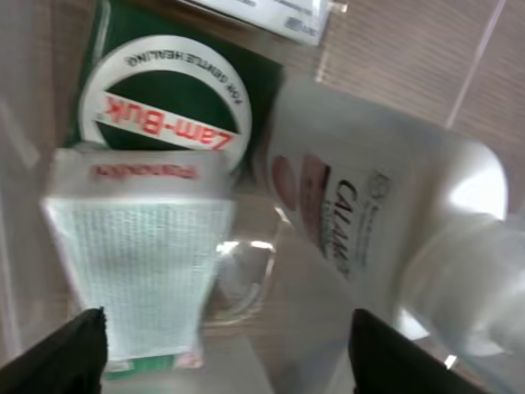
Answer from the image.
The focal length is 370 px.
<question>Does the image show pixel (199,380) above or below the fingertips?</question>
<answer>Below.</answer>
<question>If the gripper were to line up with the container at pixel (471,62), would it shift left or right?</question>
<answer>Right.</answer>
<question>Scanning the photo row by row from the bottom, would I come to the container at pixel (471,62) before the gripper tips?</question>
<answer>No.</answer>
